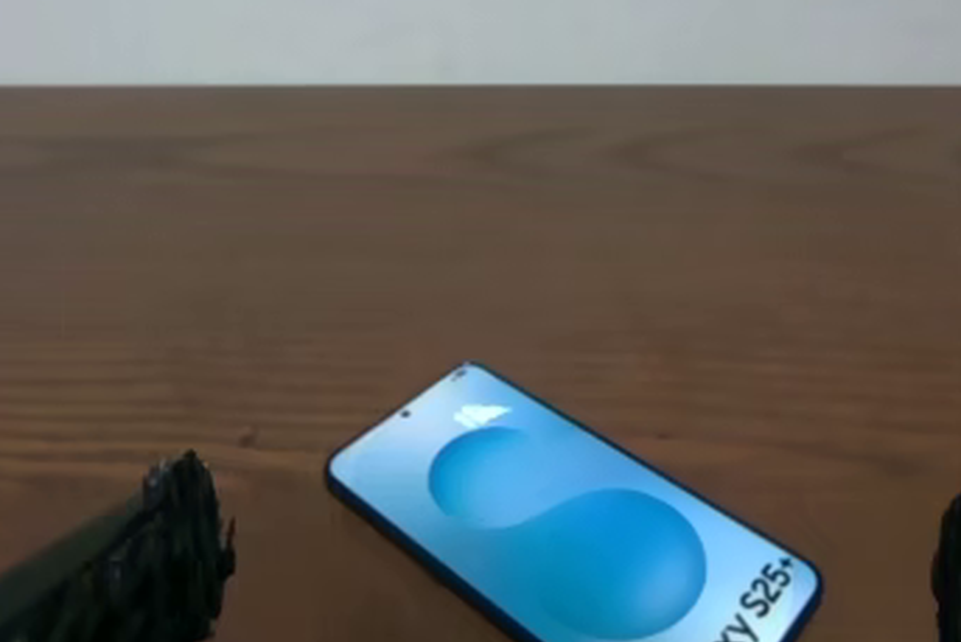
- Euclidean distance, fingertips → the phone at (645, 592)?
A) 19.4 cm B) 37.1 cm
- A) 19.4 cm
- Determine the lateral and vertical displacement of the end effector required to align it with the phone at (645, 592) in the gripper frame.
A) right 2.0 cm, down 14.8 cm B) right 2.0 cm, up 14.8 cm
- A) right 2.0 cm, down 14.8 cm
